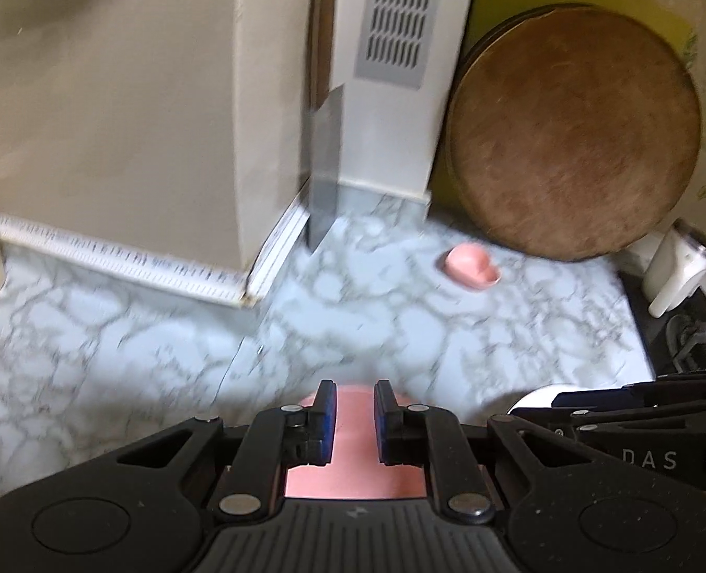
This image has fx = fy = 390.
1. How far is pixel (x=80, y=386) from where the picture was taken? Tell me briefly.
In this image, the depth of pixel (x=80, y=386) is roughly 30.7 centimetres.
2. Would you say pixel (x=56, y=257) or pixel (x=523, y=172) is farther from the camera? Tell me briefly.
When pixel (x=56, y=257) and pixel (x=523, y=172) are compared by camera distance, the farther is pixel (x=523, y=172).
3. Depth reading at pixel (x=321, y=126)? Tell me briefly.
The range from the camera to pixel (x=321, y=126) is 39.6 centimetres.
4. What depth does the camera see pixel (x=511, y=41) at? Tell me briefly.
Pixel (x=511, y=41) is at a depth of 33.9 centimetres.
